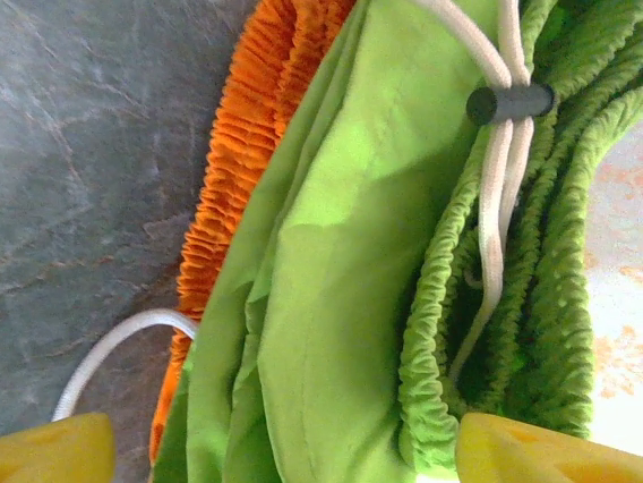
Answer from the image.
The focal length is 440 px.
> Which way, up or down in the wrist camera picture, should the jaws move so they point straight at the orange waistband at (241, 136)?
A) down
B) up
B) up
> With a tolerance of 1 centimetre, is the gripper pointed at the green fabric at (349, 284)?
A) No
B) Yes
A) No
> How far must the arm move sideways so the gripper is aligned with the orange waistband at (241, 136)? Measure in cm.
left: 1.6 centimetres
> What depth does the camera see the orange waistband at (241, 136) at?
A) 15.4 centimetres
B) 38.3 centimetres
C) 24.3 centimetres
A) 15.4 centimetres
